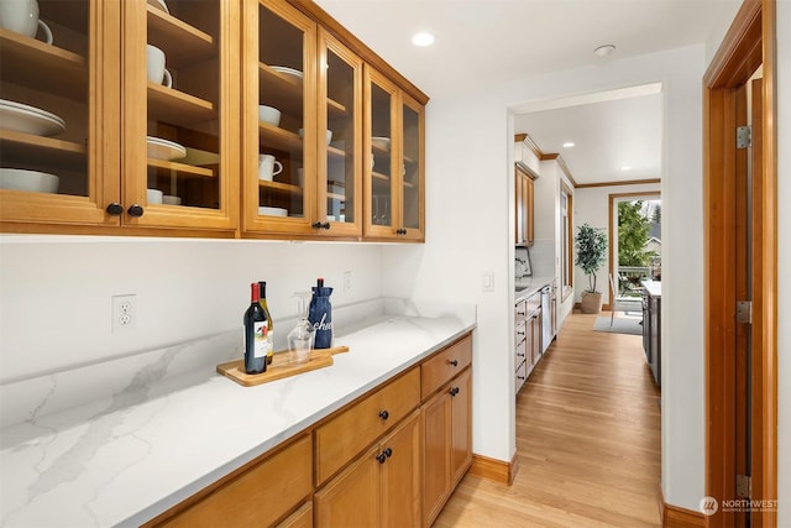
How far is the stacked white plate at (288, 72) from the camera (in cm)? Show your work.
Edge pixels: (269, 66), (303, 77)
True size ≈ 13.0 cm
Size in pixels = sqrt((303 - 269)^2 + (77 - 66)^2) = 36 px
Focal length ≈ 410 px
Distance = focal length * true size / size in pixels = 410 * 13.0 / 36 = 148.1 cm
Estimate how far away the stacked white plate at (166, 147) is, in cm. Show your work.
Edge pixels: (146, 146), (186, 153)
True size ≈ 10.7 cm
Size in pixels = sqrt((186 - 146)^2 + (153 - 146)^2) = 41 px
Distance = focal length * true size / size in pixels = 410 * 10.7 / 41 = 107.0 cm
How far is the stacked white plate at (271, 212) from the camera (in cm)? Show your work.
Edge pixels: (258, 210), (288, 213)
True size ≈ 10.4 cm
Size in pixels = sqrt((288 - 258)^2 + (213 - 210)^2) = 30 px
Distance = focal length * true size / size in pixels = 410 * 10.4 / 30 = 142.1 cm
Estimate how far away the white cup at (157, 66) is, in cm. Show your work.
Edge pixels: (146, 45), (171, 87)
True size ≈ 12.8 cm
Size in pixels = sqrt((171 - 146)^2 + (87 - 45)^2) = 49 px
Distance = focal length * true size / size in pixels = 410 * 12.8 / 49 = 107.1 cm
